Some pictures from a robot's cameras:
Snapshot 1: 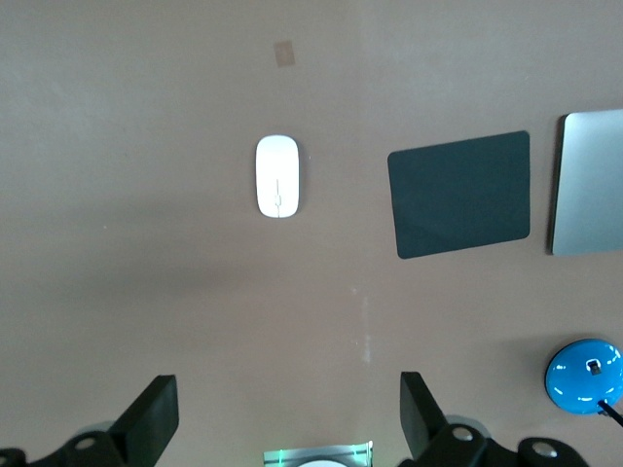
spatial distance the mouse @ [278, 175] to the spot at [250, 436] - 45.9 cm.
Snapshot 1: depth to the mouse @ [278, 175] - 51.1 cm.
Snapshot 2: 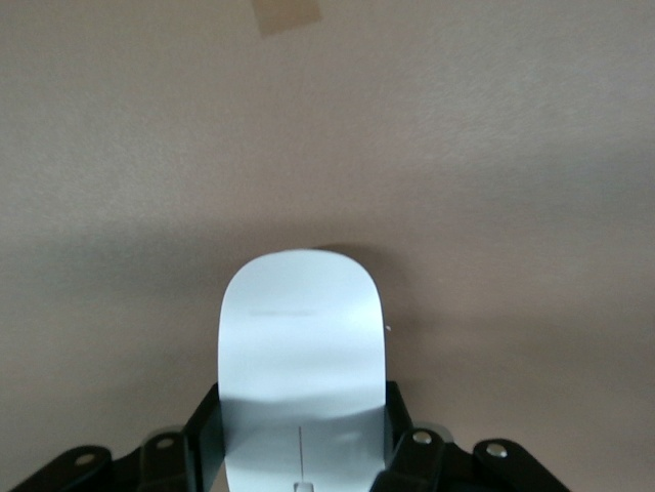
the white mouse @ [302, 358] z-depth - 13.2 cm.
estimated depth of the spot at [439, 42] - 14.4 cm.
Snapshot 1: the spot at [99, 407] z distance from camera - 62.2 cm.
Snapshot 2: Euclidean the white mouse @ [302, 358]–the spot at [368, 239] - 5.3 cm.
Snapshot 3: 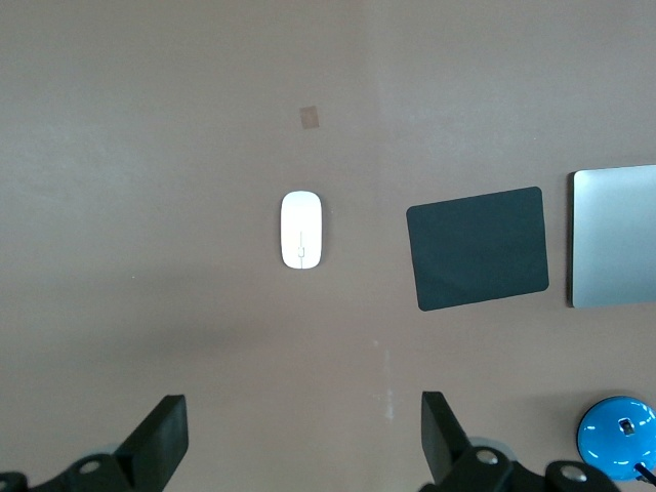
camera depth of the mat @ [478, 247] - 59.9 cm.
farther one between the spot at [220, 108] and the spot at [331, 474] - The spot at [331, 474].
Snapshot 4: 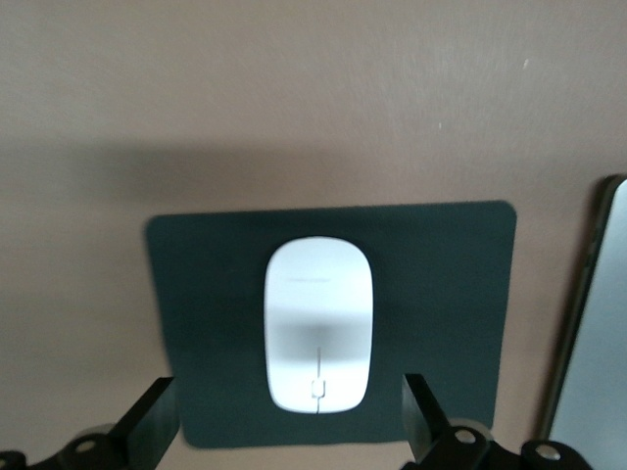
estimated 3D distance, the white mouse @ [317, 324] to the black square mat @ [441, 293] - 7.4 cm.
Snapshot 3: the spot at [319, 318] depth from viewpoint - 60.7 cm.
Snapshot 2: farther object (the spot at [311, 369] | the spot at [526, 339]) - The spot at [526, 339].
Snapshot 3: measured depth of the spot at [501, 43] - 55.4 cm.
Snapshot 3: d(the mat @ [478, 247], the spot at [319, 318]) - 26.3 cm.
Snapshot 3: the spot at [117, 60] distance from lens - 53.8 cm.
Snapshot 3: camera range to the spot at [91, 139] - 55.3 cm.
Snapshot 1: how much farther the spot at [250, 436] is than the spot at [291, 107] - 15.0 cm.
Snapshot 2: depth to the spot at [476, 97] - 14.6 cm.
